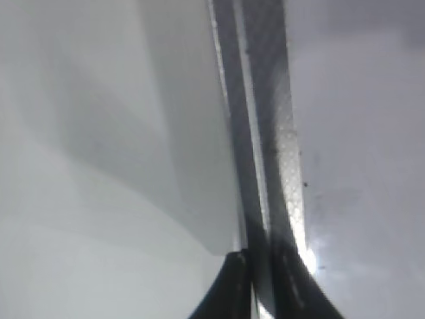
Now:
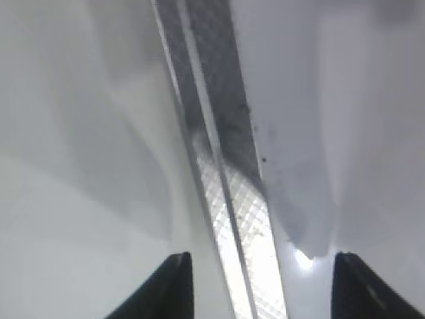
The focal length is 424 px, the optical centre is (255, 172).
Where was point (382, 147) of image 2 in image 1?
[422, 166]
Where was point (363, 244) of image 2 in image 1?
[393, 268]
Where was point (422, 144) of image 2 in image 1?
out of view
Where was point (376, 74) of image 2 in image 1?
[422, 87]
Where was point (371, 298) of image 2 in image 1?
on the gripper
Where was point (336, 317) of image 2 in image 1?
on the gripper
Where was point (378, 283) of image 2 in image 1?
on the gripper
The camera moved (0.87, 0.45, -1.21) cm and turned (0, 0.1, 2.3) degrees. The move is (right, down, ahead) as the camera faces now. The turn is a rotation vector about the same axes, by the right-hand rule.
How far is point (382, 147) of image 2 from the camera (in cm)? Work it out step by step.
Same point in image 1: (422, 166)
Lens distortion: small
Corrected for the turn = (422, 166) rotated by (0, -0.1, -2.3) degrees = (421, 159)
Parallax in x = 421 - 382 = 39 px
Pixels from centre = 421 - 255 = 166 px
Depth = (focal length · move right - pixels from centre · move ahead) / parallax = (424 · 0.87 - 166 · (-1.21)) / 39 = (368.88 - (-200.86)) / 39 = 569.74 / 39 = 14.6 cm
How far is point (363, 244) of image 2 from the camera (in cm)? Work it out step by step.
Same point in image 1: (393, 268)
Lens distortion: small
Corrected for the turn = (393, 268) rotated by (0, -0.1, -2.3) degrees = (396, 262)
Parallax in x = 396 - 363 = 33 px
Pixels from centre = 396 - 255 = 141 px
Depth = (focal length · move right - pixels from centre · move ahead) / parallax = (424 · 0.87 - 141 · (-1.21)) / 33 = (368.88 - (-170.61)) / 33 = 539.49 / 33 = 16.3 cm
